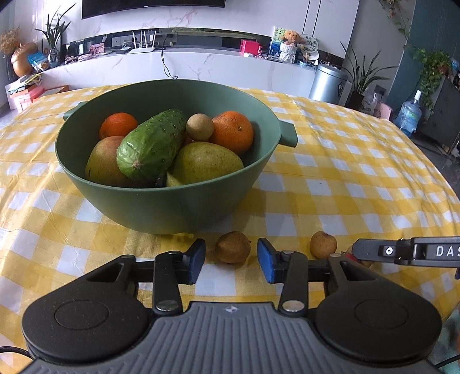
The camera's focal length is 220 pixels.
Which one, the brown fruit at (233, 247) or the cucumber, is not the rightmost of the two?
the cucumber
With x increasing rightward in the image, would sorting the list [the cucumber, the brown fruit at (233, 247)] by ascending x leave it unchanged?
yes
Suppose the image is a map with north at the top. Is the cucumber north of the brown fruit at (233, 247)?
yes
